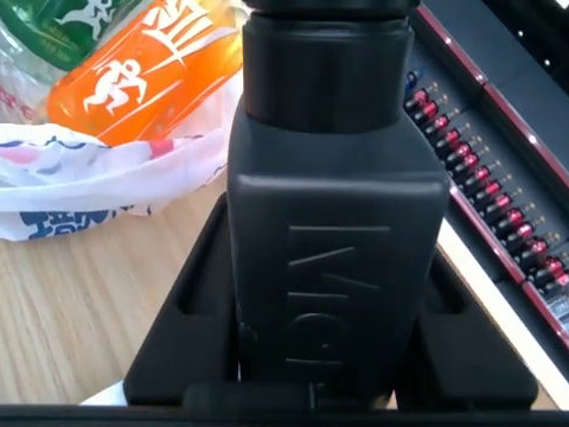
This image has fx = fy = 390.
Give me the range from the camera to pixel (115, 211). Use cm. I'd estimate 21.4 centimeters.
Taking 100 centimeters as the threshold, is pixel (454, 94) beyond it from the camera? yep
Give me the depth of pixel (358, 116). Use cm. 6.2 centimeters or so.
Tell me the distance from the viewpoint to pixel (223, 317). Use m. I'd estimate 0.076 meters.
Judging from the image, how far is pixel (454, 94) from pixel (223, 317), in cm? Around 224.6 centimeters.
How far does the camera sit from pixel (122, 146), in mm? Roughly 178 millimeters from the viewpoint.
